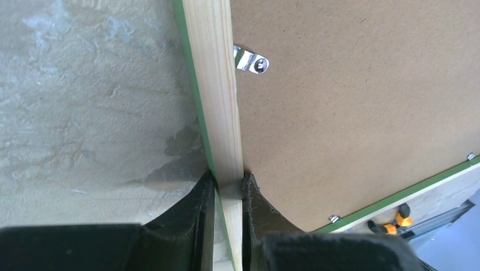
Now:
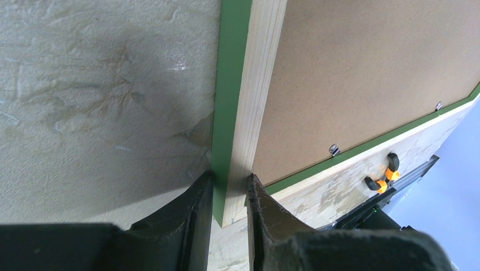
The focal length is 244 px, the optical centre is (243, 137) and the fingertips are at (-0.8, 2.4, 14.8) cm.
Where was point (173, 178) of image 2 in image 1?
[132, 215]
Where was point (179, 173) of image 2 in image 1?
[138, 211]
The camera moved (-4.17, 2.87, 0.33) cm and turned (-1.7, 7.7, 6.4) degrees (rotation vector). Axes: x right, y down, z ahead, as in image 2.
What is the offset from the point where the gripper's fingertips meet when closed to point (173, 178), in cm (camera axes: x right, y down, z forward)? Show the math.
Same point in image 1: (132, 215)
Lens distortion: small
With the camera's turn undone = (132, 215) rotated by (1.7, -7.7, -6.4) degrees = (101, 227)
Parallax in x = 101 - 173 = -72 px
Pixels from centre = 101 - 243 = -142 px
Depth = (focal length × move right - pixels from centre × move ahead) / parallax = (244 × (-4.17) - (-142) × 0.33) / (-72) = (-1017.48 - (-46.86)) / (-72) = -970.62 / (-72) = 13.5 cm
Right of the camera = (x - centre x) × depth / focal length = (173 - 243) × 13.5 / 244 = -3.9 cm
Down from the camera = (y - centre y) × depth / focal length = (178 - 137) × 13.5 / 244 = 2.3 cm
Offset = (right, down, depth) - fingertips = (-3.9, 2.3, 13.5) - (-0.8, 2.4, 14.8) = (-3.1, -0.1, -1.3) cm
Between the fingers? maybe
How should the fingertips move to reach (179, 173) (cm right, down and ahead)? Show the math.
Same point in image 1: (138, 211)
Lens distortion: small
With the camera's turn undone = (138, 211) rotated by (1.7, -7.7, -6.4) degrees = (107, 222)
Parallax in x = 107 - 179 = -72 px
Pixels from centre = 107 - 243 = -136 px
Depth = (focal length × move right - pixels from centre × move ahead) / parallax = (244 × (-4.17) - (-136) × 0.33) / (-72) = (-1017.48 - (-44.88)) / (-72) = -972.6 / (-72) = 13.5 cm
Right of the camera = (x - centre x) × depth / focal length = (179 - 243) × 13.5 / 244 = -3.5 cm
Down from the camera = (y - centre y) × depth / focal length = (173 - 137) × 13.5 / 244 = 2.0 cm
Offset = (right, down, depth) - fingertips = (-3.5, 2.0, 13.5) - (-0.8, 2.4, 14.8) = (-2.7, -0.4, -1.3) cm
Between the fingers? maybe
